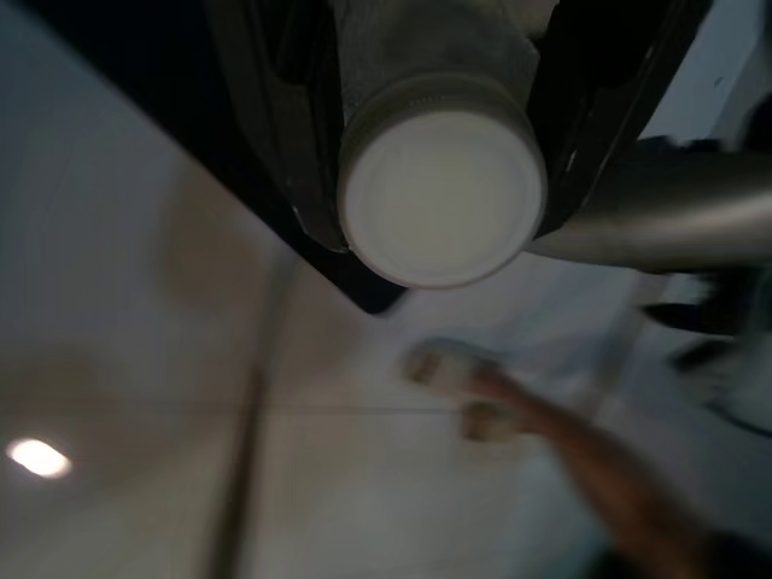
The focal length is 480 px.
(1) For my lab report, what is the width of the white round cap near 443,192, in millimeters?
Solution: I'd estimate 33 mm.
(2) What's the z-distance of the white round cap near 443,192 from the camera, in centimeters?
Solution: It's roughly 7.6 cm from the lens.
